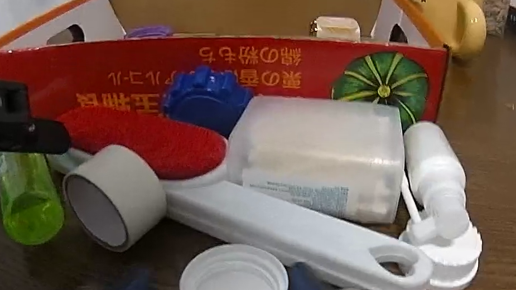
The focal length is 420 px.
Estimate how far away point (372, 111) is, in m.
0.206
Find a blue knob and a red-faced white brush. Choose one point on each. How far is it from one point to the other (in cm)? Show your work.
Blue knob: pixel (206, 101), depth ≈ 23.0 cm
Red-faced white brush: pixel (164, 143), depth ≈ 21.6 cm
Offset across the image ≈ 3.2 cm
Depth offset = 23.0 − 21.6 = 1.4 cm
Straight-line distance = √(offset across the image² + depth offset²) = √(3.2² + 1.4²) = 3.5 cm
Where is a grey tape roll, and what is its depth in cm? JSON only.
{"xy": [114, 198], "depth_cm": 16.8}
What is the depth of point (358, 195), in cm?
18.2
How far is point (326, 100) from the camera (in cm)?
22.0
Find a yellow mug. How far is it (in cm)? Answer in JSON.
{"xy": [452, 14], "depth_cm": 37.0}
